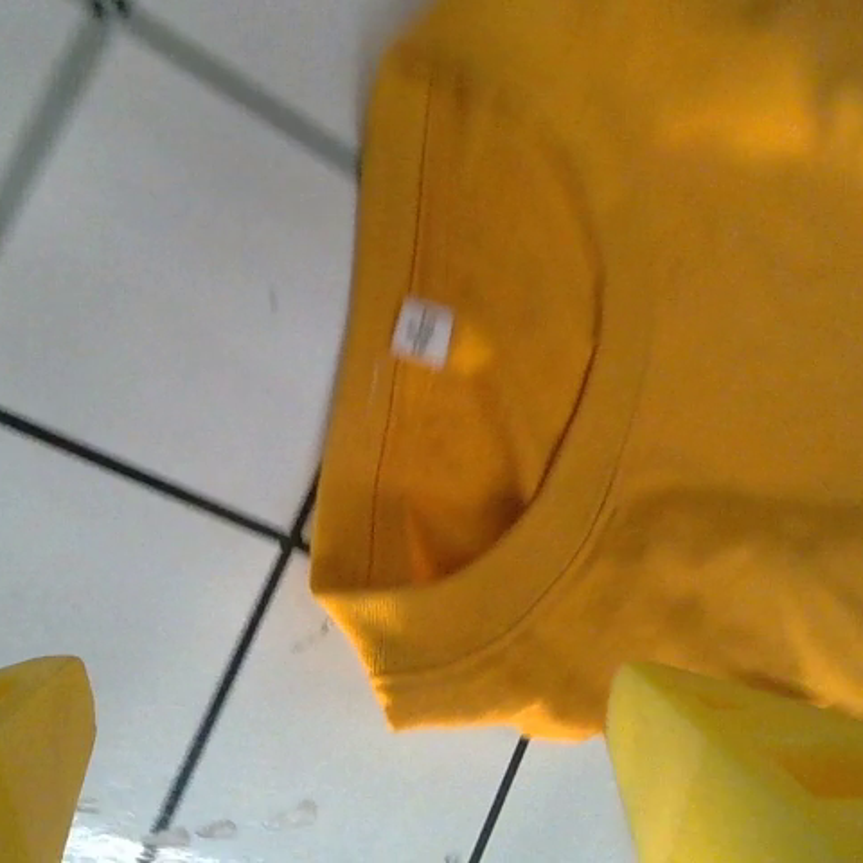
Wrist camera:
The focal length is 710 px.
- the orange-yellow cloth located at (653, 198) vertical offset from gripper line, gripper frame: Up 4 cm
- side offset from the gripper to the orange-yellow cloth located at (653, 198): Right 10 cm
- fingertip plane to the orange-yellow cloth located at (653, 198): 17 cm
